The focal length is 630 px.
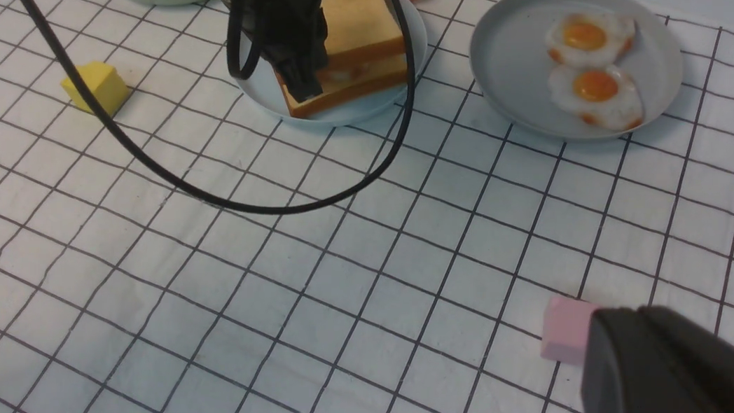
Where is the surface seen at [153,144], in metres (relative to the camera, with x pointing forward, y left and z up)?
(0.572, 0.191, 0.055)

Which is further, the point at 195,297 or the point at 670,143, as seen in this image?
the point at 670,143

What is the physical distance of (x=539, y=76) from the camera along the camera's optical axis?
578mm

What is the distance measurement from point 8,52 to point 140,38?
0.131 m

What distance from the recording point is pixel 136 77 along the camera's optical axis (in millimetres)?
614

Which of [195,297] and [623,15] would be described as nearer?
[195,297]

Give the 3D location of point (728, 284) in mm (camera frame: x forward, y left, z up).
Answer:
(470, -268, -58)

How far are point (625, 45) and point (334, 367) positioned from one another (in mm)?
391

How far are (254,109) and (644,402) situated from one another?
0.531 m

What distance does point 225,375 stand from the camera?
1.517 ft

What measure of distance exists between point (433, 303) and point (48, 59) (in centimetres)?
45.1

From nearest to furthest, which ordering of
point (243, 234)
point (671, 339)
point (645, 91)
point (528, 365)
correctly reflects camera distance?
point (671, 339)
point (528, 365)
point (243, 234)
point (645, 91)

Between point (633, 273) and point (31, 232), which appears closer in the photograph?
point (633, 273)

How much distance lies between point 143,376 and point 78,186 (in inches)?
7.38

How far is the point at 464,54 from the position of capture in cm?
60.3

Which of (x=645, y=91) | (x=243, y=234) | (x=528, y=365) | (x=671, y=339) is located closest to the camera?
(x=671, y=339)

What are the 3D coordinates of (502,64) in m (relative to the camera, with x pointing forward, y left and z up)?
(0.589, -0.126, 0.132)

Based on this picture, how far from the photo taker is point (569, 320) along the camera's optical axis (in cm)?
42.8

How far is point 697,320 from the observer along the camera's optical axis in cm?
45.8

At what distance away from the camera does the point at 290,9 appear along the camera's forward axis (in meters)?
0.443

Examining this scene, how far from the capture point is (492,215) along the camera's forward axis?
0.513m

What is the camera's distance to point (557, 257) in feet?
1.609
